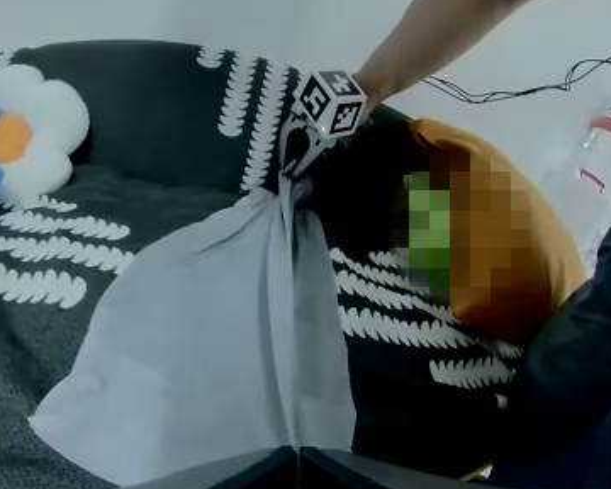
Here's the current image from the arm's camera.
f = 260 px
Compare the depth of the surface at (184, 404) and the fabric at pixel (209, 342). Which is farther?
The fabric at pixel (209, 342).
What is the depth value of the surface at (265, 265)?
~0.301 m.
What's the camera's distance to the surface at (155, 177)?
~0.490 m.
In terms of distance from the camera, by what margin does the surface at (133, 340) exceed the surface at (148, 391)?
~0.031 m.
What distance separates the surface at (92, 231) from the camera?
~0.301 m.
